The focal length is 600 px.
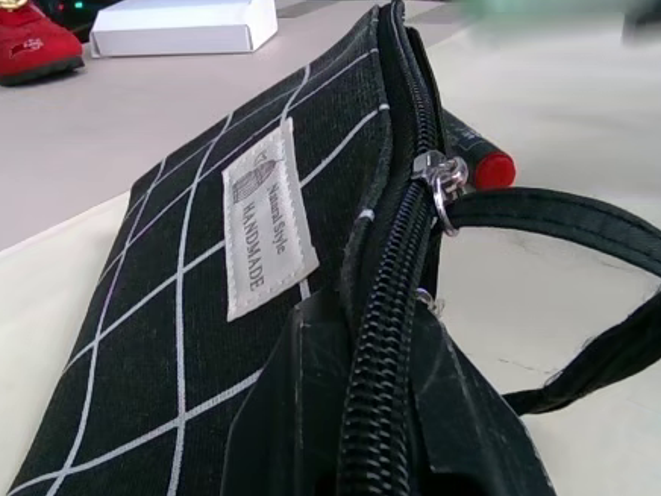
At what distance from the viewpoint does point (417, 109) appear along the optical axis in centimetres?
12.3

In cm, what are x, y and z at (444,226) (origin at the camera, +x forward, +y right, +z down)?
(9.4, 1.8, -0.3)

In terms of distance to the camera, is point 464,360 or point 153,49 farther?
point 153,49

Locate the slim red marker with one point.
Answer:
(484, 163)

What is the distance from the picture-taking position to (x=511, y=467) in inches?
2.43

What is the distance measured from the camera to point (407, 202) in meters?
0.10

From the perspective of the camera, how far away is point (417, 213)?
0.09 meters

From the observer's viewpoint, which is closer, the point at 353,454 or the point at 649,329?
the point at 353,454

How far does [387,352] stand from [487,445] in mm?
15

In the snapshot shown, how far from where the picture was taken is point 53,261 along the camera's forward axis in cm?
26.7

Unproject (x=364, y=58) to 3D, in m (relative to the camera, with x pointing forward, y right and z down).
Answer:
(0.161, 0.009, -0.050)

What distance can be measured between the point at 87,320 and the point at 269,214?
0.303 ft

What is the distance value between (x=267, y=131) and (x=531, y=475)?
0.479 feet

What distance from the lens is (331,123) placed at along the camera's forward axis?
0.507 feet

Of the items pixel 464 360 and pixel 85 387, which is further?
pixel 85 387

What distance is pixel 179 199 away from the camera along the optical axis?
0.21 metres

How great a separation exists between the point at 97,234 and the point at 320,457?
25.4 centimetres

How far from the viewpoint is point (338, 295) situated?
0.09 metres
